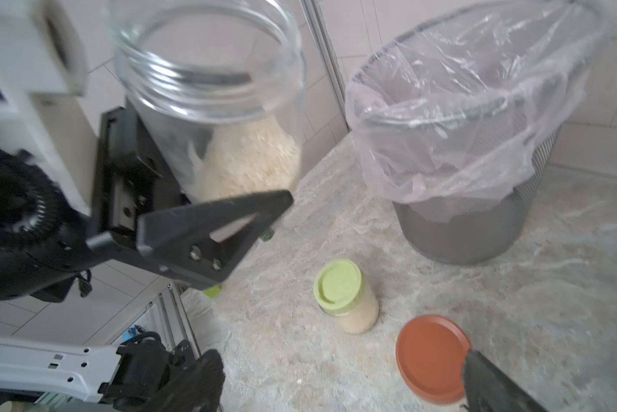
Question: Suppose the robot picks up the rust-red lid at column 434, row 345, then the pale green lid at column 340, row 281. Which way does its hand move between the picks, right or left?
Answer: Left.

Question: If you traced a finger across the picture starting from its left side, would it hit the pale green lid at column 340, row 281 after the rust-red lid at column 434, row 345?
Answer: No.

